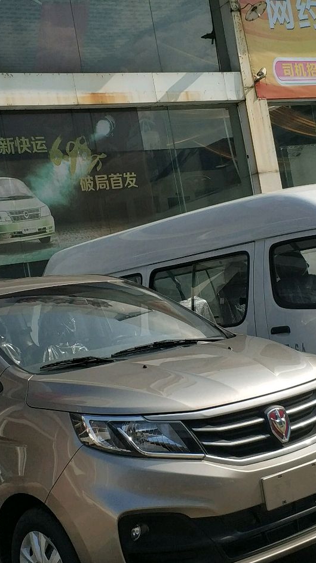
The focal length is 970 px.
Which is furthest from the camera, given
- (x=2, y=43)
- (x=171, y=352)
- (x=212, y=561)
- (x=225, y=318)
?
(x=2, y=43)

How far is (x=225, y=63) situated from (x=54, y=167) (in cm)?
422

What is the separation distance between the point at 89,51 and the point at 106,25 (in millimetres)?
644

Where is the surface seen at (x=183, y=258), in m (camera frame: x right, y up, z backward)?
(0.20, 0.18, -7.66)

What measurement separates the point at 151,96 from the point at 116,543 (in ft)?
43.7

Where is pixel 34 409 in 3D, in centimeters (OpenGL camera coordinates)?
(-58, -59, -448)

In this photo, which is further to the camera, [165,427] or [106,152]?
[106,152]

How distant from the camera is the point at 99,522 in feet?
13.5

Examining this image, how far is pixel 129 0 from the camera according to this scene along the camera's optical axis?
669 inches

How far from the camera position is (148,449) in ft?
13.7

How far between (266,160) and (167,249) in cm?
1026

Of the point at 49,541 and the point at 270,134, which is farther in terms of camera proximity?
the point at 270,134

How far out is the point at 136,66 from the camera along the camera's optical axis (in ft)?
55.2

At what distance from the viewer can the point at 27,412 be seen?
451 cm

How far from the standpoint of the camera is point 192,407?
4227 millimetres

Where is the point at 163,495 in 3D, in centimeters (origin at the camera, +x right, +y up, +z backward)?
(2, -90, -408)

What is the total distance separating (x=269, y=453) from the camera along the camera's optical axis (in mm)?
4361

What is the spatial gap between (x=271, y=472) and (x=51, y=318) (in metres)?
1.64

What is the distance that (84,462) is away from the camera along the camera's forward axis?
417 centimetres

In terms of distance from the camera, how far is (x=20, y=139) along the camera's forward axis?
1547 centimetres

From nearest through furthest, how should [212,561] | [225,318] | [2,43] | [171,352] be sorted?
[212,561] → [171,352] → [225,318] → [2,43]

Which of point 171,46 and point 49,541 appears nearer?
point 49,541

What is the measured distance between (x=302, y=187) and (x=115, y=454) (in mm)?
3455
